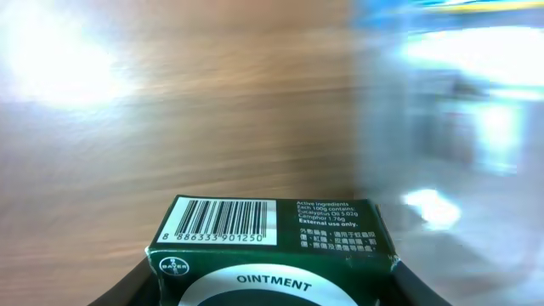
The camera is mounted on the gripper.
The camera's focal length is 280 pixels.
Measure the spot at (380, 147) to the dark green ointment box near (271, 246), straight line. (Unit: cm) 25.0
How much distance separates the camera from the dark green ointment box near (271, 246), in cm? 6.4
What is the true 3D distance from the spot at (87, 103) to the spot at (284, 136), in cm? 17.5
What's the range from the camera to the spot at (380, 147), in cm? 28.6
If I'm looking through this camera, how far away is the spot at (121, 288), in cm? 6.1
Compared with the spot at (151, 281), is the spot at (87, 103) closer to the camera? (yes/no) no
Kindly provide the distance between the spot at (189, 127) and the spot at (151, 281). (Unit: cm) 20.0
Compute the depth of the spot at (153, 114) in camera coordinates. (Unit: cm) 24.3
